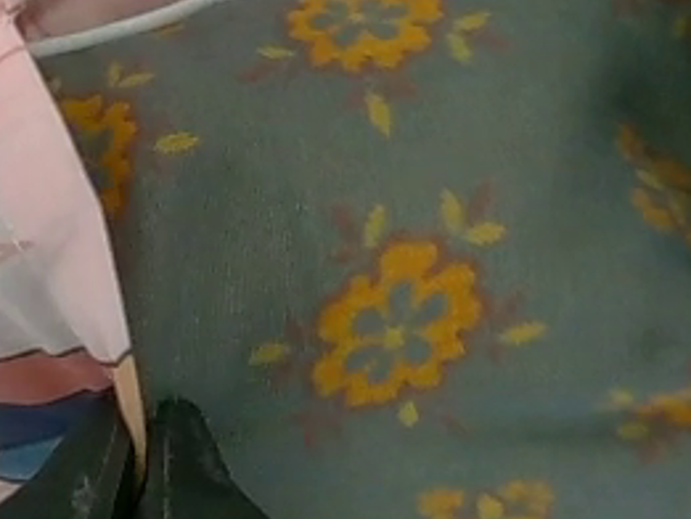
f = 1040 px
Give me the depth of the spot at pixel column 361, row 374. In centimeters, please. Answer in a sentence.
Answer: The spot at pixel column 361, row 374 sits 16.8 cm from the camera.
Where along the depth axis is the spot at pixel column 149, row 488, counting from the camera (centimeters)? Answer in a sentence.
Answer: The spot at pixel column 149, row 488 sits 10.6 cm from the camera.
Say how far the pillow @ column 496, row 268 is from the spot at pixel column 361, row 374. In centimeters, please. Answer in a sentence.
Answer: The actual distance between the pillow @ column 496, row 268 and the spot at pixel column 361, row 374 is close to 2.7 cm.
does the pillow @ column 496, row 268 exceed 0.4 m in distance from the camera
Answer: No.
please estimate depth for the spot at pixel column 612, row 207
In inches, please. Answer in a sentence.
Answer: The distance from the camera to the spot at pixel column 612, row 207 is 6.8 in.
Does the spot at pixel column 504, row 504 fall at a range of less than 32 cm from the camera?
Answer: Yes.
